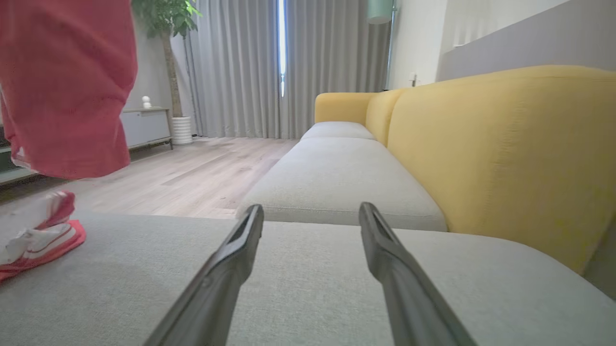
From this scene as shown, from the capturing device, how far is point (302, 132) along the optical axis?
145.00 inches

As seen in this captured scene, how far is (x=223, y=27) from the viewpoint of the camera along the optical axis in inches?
130.74

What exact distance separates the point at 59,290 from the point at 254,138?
362.6 cm

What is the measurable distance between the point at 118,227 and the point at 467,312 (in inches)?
21.68

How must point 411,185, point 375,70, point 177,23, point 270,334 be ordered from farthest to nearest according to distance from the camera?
point 375,70, point 177,23, point 411,185, point 270,334

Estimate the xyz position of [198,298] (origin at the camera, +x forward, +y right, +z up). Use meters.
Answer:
(0.064, -0.030, -0.029)

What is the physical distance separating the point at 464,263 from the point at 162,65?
3894 millimetres

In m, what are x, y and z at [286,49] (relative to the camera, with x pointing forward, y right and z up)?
(3.330, -0.311, 2.026)

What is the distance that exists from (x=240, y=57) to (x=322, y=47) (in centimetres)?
119.3

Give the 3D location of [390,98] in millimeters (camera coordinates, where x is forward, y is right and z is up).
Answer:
(1588, 553, 631)

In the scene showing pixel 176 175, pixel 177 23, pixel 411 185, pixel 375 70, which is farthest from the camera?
pixel 375 70

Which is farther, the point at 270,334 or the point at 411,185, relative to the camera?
the point at 411,185

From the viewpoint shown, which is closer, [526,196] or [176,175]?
[526,196]

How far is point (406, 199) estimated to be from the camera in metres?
0.63

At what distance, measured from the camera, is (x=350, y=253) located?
1.138ft

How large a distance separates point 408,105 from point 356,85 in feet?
8.28

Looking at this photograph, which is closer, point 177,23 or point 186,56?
point 177,23

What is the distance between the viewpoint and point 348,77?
3362 mm

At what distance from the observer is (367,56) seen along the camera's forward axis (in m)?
3.24

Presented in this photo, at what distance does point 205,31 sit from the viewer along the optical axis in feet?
11.03

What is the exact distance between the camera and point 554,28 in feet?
2.18

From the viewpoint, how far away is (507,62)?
0.89 m

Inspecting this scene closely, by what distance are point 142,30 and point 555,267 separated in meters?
3.86
